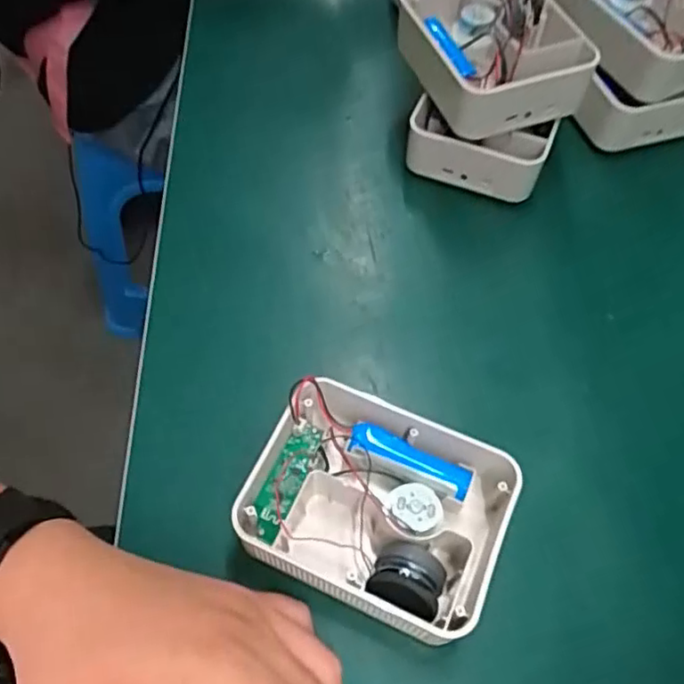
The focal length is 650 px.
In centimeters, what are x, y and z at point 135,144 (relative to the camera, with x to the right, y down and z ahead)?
(-27.8, -26.5, 86.6)

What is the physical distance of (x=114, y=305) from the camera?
116.4 centimetres

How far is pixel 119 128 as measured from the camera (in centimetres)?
83.3

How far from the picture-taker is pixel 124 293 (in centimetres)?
113.8

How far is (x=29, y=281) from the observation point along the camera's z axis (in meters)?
1.55

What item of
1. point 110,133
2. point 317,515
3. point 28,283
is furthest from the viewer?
point 28,283

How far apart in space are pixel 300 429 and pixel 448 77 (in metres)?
0.26

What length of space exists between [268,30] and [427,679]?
50.5cm

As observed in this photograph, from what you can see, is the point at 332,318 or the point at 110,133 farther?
the point at 110,133

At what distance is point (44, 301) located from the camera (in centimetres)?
157.9

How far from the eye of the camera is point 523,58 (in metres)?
0.45

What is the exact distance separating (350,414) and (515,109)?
241 mm

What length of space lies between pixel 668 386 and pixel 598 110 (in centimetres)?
20.5

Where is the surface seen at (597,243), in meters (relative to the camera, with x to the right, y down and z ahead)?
(0.185, -0.071, 0.479)

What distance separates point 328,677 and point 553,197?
371 millimetres

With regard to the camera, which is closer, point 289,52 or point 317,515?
point 317,515

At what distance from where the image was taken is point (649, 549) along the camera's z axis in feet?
1.22

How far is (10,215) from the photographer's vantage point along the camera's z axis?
144.0 cm

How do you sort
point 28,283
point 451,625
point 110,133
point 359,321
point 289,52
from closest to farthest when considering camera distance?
point 451,625 → point 359,321 → point 289,52 → point 110,133 → point 28,283

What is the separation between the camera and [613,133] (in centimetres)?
50.2

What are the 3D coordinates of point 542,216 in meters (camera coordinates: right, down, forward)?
(0.149, -0.093, 0.490)

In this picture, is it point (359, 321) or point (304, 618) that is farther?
point (359, 321)
